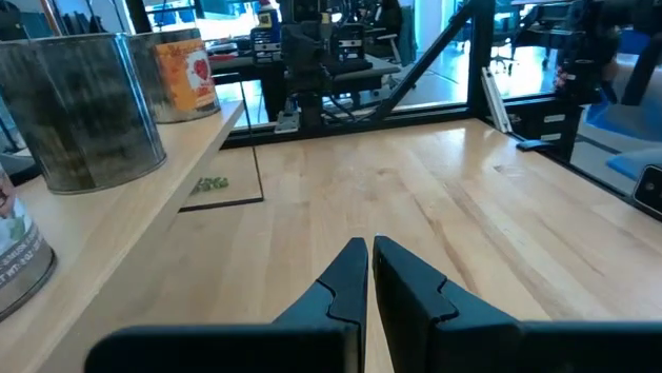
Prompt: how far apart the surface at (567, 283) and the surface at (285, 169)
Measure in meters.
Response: 0.435 m.

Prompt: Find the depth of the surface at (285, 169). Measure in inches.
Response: 23.6 in.

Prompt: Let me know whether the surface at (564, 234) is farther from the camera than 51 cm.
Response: No.

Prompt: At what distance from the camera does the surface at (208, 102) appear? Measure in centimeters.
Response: 37.2 cm.

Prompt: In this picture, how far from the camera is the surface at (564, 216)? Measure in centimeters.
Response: 38.1 cm.

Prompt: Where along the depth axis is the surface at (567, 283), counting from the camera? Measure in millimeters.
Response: 290 mm.

